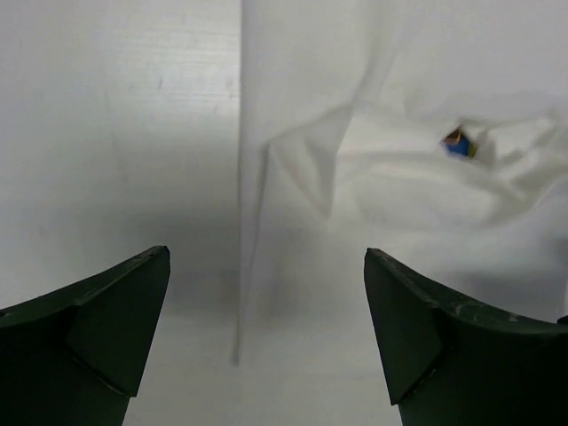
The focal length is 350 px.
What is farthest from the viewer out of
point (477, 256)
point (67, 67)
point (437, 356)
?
point (477, 256)

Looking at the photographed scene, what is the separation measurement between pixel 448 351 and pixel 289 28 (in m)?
0.204

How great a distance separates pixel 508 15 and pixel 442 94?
0.224 feet

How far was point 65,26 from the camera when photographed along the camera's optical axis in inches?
7.63

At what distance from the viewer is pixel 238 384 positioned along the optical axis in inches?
10.80

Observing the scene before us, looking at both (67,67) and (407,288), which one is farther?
(67,67)

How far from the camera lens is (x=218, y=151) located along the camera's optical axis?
22.6 cm

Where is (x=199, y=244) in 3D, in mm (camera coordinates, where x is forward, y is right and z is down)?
(240, -54, 19)

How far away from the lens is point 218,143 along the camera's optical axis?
22.5 centimetres

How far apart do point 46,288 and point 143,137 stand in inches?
4.75

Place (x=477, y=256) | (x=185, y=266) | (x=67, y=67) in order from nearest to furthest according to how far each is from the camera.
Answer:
(x=67, y=67) → (x=185, y=266) → (x=477, y=256)

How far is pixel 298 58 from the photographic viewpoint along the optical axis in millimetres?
220

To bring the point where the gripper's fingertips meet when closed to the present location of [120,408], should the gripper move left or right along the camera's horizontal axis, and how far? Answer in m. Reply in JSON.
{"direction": "left", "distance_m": 0.043}

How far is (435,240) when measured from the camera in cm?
27.4

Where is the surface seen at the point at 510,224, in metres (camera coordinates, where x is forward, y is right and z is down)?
(0.283, 0.192, 0.007)

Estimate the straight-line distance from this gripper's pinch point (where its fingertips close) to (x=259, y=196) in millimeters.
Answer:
95

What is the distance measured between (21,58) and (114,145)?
0.066m

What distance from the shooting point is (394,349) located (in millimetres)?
110

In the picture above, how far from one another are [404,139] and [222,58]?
0.136 metres

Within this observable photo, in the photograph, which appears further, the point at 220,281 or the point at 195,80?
the point at 220,281

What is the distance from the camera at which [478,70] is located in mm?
244

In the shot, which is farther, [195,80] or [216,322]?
[216,322]

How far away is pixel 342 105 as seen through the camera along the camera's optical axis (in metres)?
0.233

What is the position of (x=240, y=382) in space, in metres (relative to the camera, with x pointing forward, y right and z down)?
(0.274, -0.029, 0.132)

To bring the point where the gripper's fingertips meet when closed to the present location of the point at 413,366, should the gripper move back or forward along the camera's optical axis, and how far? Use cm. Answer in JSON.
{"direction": "back", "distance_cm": 5.5}

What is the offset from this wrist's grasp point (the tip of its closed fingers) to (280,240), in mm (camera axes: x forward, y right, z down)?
(101, 7, 1)

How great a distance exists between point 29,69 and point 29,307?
175 mm
